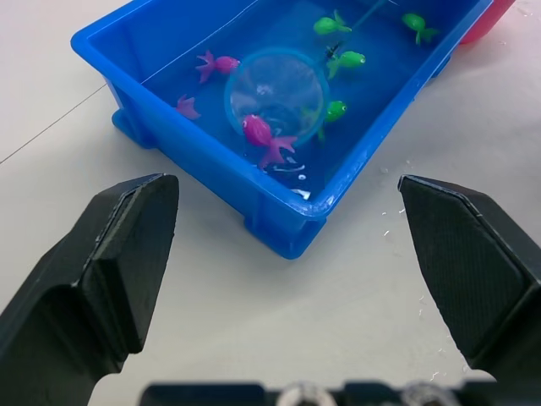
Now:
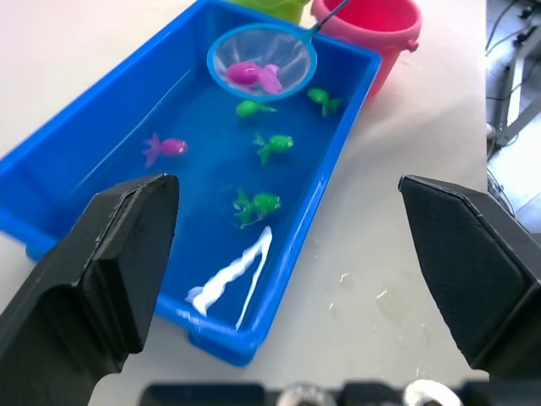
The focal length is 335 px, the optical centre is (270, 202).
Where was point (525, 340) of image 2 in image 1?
on the gripper
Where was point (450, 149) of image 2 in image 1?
out of view
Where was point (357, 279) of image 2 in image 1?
hidden
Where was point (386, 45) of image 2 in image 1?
out of view
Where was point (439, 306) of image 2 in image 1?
on the gripper
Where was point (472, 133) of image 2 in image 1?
out of view
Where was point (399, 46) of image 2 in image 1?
out of view
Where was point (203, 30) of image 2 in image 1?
out of view
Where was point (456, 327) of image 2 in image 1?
on the gripper
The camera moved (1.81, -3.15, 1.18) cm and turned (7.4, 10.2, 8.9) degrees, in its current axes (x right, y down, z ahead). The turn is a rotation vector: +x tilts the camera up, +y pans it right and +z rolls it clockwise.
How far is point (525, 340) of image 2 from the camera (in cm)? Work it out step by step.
Match in image 1: it moves with the camera, so can't triangulate
Estimated depth ≈ 5.8 cm
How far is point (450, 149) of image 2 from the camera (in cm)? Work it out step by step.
Match in image 1: out of view, so can't triangulate
Estimated depth ≈ 38.5 cm
